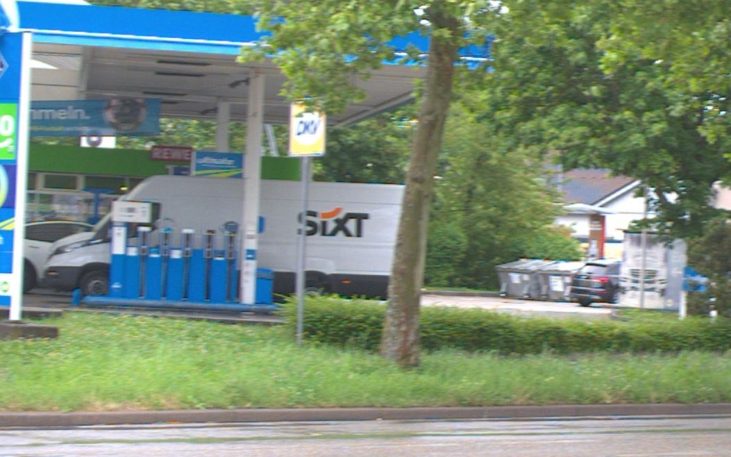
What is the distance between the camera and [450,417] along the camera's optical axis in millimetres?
25741

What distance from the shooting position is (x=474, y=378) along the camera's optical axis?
2770 cm

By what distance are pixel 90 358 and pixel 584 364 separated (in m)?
7.00

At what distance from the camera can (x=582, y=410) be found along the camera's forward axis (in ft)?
91.5

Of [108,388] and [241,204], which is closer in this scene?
[108,388]

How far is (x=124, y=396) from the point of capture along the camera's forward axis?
80.2 feet

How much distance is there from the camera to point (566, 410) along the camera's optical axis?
27.8m

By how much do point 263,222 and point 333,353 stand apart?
53.5 feet

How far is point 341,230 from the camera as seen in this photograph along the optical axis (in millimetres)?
46168

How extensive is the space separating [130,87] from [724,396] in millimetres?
26103

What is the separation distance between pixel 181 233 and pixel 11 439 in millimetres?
25771

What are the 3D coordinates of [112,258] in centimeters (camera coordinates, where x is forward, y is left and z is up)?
(4553, 483, -57)

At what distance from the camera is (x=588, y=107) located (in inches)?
2186

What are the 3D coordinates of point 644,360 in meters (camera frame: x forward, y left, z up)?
(32.49, -3.83, -1.79)

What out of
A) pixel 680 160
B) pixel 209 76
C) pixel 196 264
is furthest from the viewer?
pixel 680 160

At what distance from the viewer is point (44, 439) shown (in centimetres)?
2018

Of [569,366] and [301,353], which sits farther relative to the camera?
[569,366]

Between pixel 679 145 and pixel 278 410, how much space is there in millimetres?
32177

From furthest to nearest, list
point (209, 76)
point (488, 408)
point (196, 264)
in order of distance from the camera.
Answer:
point (209, 76)
point (196, 264)
point (488, 408)

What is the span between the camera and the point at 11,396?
77.4 feet

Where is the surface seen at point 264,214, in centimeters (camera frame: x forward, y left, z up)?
(4601, 196, 26)

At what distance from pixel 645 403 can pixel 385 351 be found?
3.21 meters

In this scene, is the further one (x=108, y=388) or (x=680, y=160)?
(x=680, y=160)
